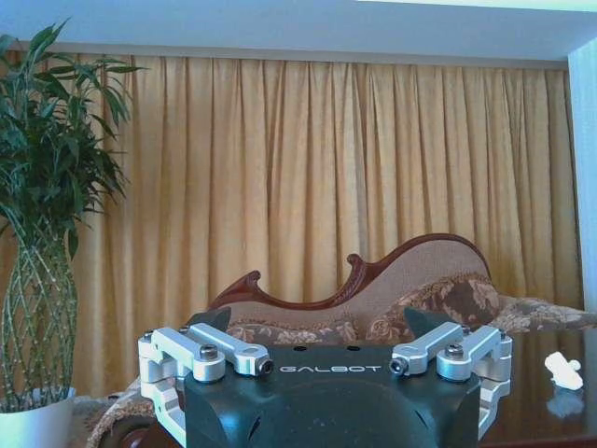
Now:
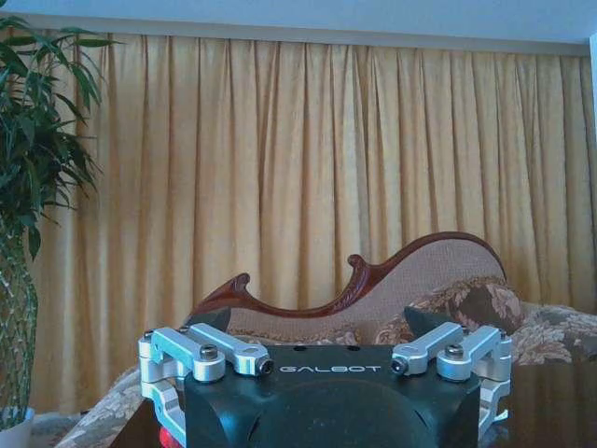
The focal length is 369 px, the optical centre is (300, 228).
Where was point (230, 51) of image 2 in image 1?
[241, 70]
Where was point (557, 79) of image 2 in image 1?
[542, 91]
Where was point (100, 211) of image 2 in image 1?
[125, 215]
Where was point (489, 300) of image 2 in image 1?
[470, 293]
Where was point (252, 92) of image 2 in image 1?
[260, 107]
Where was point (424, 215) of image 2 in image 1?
[419, 217]
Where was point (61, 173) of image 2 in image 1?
[94, 183]
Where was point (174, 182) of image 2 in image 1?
[191, 189]
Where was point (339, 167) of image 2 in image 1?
[340, 174]
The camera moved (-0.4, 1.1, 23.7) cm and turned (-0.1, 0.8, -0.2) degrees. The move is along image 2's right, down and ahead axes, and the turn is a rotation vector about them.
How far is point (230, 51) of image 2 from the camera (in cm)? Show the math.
Same point in image 1: (241, 70)
Lens distortion: small
With the camera's turn undone = (241, 70) rotated by (0.1, -0.8, 0.2) degrees = (236, 69)
Disparity in y = 69 - 51 = 18 px
Pixels from centre = 69 - 228 = -159 px
Depth = (focal length * move down - pixels from centre * move ahead) / disparity = (369 * 1.1 - (-159) * 23.7) / 18 = (405.9 - (-3768.3)) / 18 = 4174.2 / 18 = 231.9 cm
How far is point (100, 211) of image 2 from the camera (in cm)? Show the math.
Same point in image 1: (125, 215)
Lens distortion: small
With the camera's turn undone = (125, 215) rotated by (0.1, -0.8, 0.2) degrees = (119, 214)
Disparity in x = 119 - 100 = 19 px
Pixels from centre = 119 - 300 = -181 px
Depth = (focal length * move right - pixels from centre * move ahead) / disparity = (369 * (-0.4) - (-181) * 23.7) / 19 = (-147.6 - (-4289.7)) / 19 = 4142.1 / 19 = 218.0 cm
